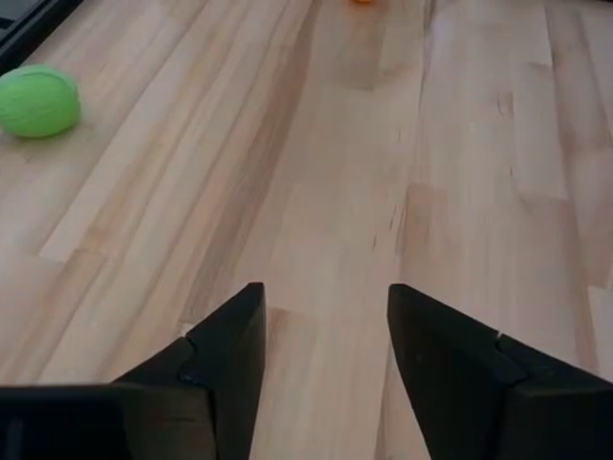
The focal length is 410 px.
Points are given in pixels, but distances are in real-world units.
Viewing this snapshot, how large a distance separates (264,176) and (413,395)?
269 mm

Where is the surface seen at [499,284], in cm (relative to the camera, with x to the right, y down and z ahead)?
(14.1, 4.0, 30.6)

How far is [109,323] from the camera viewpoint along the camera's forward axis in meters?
0.265

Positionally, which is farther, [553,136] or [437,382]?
[553,136]

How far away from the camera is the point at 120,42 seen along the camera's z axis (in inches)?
16.61

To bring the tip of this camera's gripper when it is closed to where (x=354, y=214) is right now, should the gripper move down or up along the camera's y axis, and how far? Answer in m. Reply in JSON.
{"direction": "up", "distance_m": 0.033}

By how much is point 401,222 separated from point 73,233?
249 mm

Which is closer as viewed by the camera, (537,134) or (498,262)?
(498,262)

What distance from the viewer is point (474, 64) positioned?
45.0 centimetres

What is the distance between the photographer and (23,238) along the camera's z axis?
29.2 cm

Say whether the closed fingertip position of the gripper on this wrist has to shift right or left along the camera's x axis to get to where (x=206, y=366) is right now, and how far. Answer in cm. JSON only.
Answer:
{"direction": "left", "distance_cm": 2.1}

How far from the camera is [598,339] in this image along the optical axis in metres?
0.290

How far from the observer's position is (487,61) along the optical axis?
0.454 metres

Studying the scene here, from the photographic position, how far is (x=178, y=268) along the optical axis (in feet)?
0.952

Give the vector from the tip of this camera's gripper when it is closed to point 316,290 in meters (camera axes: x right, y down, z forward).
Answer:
(0.000, 0.022, 0.181)

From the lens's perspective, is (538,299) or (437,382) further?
(538,299)

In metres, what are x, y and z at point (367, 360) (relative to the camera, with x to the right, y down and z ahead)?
(0.039, 0.085, 0.267)

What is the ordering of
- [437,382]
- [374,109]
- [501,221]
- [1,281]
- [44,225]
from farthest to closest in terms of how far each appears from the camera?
[374,109]
[501,221]
[44,225]
[1,281]
[437,382]

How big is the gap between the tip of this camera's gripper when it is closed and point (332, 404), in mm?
166

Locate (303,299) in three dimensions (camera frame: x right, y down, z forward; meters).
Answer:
(-0.003, 0.048, 0.286)

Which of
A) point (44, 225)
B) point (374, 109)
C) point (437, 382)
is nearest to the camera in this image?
point (437, 382)

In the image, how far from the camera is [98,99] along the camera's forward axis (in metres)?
0.375

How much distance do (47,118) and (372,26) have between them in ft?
1.146

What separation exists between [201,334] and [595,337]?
31.3cm

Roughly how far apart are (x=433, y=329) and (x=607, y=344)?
11.18 inches

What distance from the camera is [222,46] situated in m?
0.431

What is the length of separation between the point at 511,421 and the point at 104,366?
0.253 m
